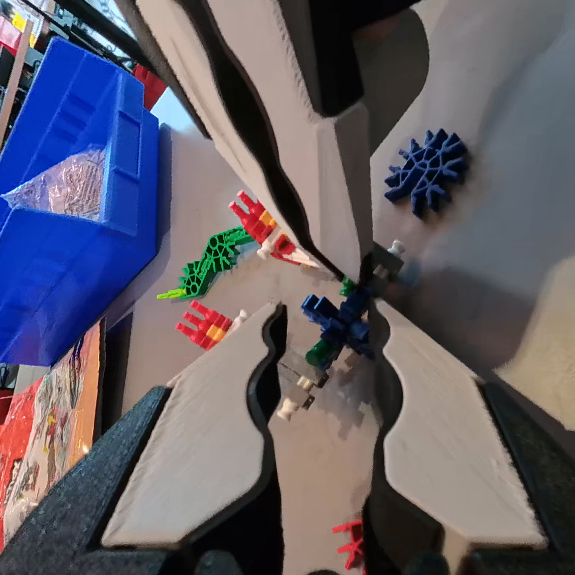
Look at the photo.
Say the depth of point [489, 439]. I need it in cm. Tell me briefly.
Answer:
Along the camera's viewing axis, point [489, 439] is 7.2 cm out.
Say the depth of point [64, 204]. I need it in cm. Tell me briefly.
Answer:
Along the camera's viewing axis, point [64, 204] is 45.1 cm out.
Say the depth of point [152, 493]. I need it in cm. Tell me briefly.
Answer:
Along the camera's viewing axis, point [152, 493] is 6.8 cm out.
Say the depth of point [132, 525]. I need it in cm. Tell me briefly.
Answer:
Along the camera's viewing axis, point [132, 525] is 6.2 cm out.
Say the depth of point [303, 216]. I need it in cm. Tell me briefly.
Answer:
Along the camera's viewing axis, point [303, 216] is 14.2 cm out.
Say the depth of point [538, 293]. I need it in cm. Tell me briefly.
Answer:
Along the camera's viewing axis, point [538, 293] is 12.7 cm out.
